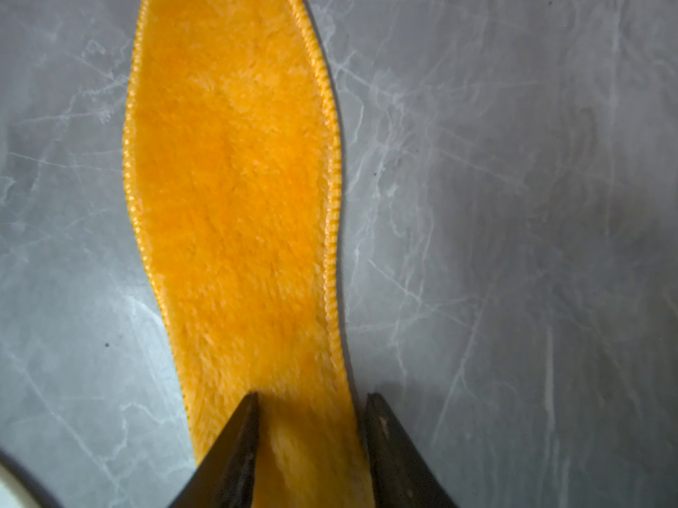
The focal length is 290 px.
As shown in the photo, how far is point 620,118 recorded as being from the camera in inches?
4.49

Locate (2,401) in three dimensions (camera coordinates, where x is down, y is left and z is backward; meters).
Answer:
(0.051, 0.123, -0.094)

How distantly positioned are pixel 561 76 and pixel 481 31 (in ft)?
0.110

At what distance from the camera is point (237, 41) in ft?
0.342

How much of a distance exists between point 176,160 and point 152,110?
21 mm

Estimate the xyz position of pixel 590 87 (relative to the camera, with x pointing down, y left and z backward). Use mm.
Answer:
(-58, -93, -114)

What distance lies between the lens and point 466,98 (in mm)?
111

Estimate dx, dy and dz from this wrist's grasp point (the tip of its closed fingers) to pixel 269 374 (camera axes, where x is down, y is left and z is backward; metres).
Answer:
(-0.011, 0.016, -0.001)

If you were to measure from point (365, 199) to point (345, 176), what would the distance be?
0.011 m

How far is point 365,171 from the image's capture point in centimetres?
10.7

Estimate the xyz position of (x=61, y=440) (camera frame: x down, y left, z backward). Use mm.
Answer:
(63, 100, -95)

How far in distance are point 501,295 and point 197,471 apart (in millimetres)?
106

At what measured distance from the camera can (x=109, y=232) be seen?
10.0 centimetres

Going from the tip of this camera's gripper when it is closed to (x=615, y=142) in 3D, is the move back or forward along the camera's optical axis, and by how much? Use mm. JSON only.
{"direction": "forward", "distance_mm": 18}

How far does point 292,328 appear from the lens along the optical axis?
0.326 ft

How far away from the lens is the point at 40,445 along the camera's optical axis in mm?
94

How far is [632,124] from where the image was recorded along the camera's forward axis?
114 millimetres

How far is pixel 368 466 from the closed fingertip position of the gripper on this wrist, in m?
0.025

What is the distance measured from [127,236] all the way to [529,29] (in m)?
0.169

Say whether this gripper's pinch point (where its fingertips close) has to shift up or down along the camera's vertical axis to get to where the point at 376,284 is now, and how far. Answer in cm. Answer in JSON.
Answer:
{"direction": "up", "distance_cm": 3.9}

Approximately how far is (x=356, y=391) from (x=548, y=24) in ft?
0.482

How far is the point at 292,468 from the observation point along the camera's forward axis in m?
0.095
